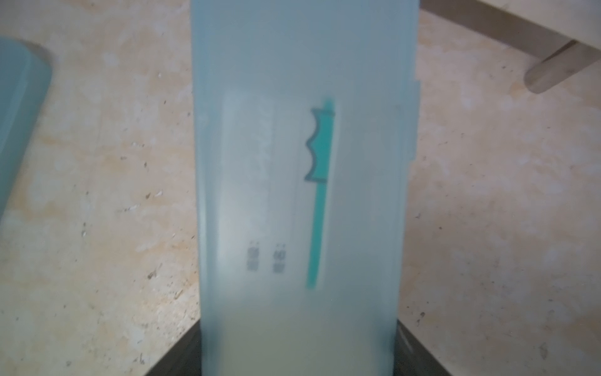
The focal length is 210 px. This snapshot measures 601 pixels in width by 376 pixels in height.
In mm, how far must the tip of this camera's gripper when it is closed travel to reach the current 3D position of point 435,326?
140

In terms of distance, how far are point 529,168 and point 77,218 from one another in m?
0.388

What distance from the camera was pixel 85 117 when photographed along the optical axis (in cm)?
18.1

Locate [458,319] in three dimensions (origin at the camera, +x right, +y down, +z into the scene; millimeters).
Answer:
(130, 92, 169)

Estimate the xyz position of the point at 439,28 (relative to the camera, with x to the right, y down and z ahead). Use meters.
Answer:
(0.139, -0.153, 0.205)

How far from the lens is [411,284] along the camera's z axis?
172 millimetres

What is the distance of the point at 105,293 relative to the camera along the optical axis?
16.2cm

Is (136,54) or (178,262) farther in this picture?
(136,54)

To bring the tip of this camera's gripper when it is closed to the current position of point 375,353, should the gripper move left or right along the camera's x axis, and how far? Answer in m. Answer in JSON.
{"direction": "right", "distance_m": 0.026}

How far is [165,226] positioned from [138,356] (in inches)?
3.59

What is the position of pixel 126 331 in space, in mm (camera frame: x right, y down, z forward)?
(-130, 95, 160)

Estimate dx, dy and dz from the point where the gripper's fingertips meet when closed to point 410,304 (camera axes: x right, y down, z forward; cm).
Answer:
(9.1, 3.0, 7.5)

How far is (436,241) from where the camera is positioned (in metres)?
0.177

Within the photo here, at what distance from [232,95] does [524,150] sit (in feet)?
0.845

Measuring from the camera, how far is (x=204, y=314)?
0.237ft

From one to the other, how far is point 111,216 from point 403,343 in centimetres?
21.4

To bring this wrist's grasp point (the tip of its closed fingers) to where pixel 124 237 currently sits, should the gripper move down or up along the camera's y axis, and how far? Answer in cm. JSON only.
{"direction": "up", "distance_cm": 2.1}

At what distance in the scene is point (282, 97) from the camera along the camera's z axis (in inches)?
2.95

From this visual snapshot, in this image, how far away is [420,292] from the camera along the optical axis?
171 millimetres

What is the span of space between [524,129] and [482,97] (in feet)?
0.149

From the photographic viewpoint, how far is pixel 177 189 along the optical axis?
175mm

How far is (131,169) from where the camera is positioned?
17.6 centimetres

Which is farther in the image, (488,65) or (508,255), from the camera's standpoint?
(488,65)

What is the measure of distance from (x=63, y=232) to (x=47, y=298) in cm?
4.7
